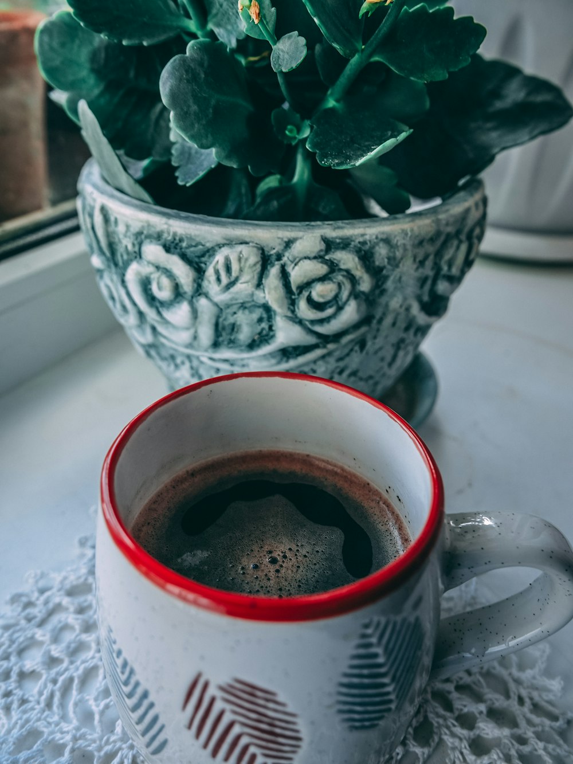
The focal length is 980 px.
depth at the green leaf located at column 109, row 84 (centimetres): 35.2
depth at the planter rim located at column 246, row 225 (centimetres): 32.8
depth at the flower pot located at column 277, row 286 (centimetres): 33.3
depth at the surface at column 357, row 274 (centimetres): 33.4
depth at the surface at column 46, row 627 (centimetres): 34.0
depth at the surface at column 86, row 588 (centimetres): 35.4
